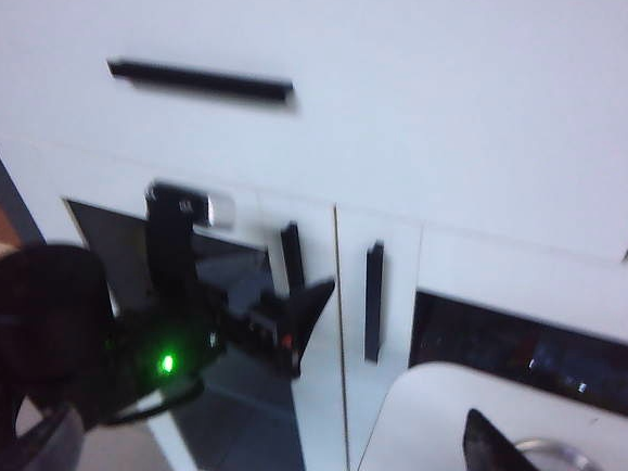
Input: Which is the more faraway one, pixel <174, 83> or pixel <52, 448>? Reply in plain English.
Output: As for pixel <174, 83> and pixel <52, 448>, the farther away is pixel <174, 83>.
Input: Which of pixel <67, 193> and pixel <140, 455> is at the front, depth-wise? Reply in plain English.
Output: Of pixel <140, 455> and pixel <67, 193>, the one nearer the lens is pixel <67, 193>.
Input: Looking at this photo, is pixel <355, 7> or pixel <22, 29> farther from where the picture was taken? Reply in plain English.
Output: Of the pair pixel <355, 7> and pixel <22, 29>, the one farther out is pixel <22, 29>.
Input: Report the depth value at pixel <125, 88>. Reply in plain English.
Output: Pixel <125, 88> has a depth from the camera of 399 mm.
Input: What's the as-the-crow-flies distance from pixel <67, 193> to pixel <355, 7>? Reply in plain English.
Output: Pixel <355, 7> lies at a distance from pixel <67, 193> of about 396 mm.
